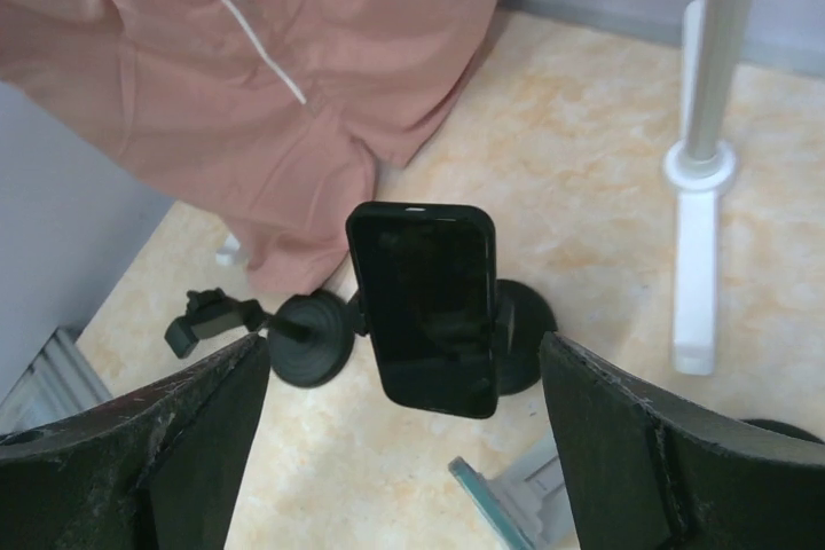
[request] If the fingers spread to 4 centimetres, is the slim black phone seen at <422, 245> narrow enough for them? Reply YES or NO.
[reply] NO.
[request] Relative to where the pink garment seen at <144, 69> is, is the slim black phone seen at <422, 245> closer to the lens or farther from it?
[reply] closer
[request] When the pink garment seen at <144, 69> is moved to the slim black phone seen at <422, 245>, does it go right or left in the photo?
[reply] right
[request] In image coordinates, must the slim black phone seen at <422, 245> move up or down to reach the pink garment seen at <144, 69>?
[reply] up
